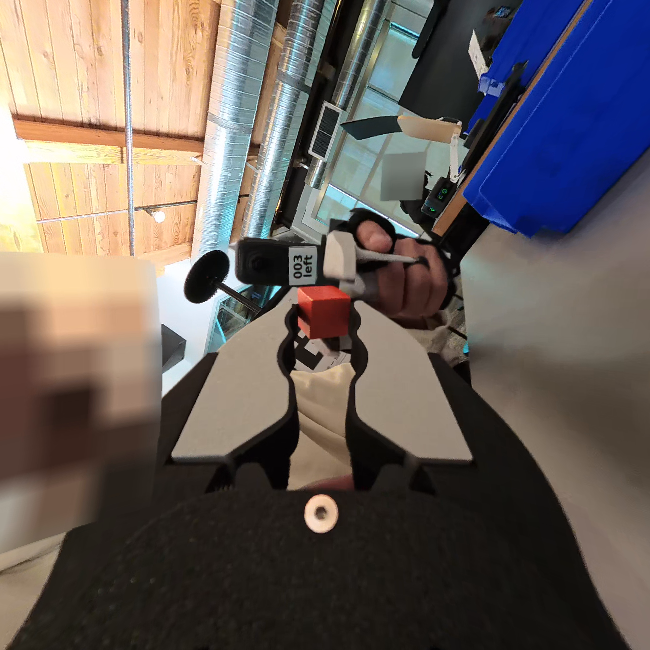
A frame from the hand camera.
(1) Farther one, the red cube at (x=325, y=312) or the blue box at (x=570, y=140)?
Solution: the blue box
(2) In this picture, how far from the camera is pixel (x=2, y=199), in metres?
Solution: ~1.501 metres
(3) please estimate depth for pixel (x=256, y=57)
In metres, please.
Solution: ~2.318 metres
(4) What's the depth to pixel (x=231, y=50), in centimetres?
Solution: ~218.8 centimetres
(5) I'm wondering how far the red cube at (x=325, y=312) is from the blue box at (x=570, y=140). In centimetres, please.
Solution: ~30.1 centimetres
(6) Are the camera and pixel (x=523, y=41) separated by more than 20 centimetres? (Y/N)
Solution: Y
